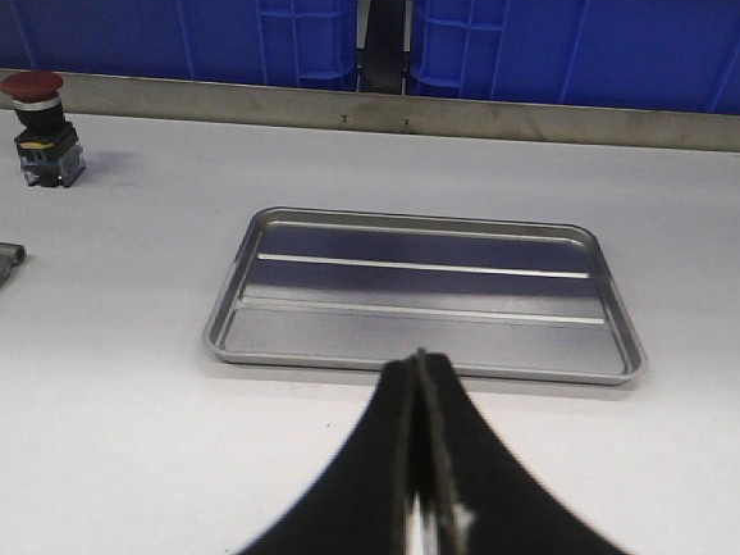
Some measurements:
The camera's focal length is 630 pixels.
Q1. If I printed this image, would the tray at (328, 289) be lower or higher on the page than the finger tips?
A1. Higher.

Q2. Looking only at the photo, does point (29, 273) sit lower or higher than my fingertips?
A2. Higher.

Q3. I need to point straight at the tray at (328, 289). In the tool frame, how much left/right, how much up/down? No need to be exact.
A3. Left by 5 centimeters, then down by 10 centimeters.

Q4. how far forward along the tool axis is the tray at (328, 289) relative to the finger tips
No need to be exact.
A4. 25 centimeters.

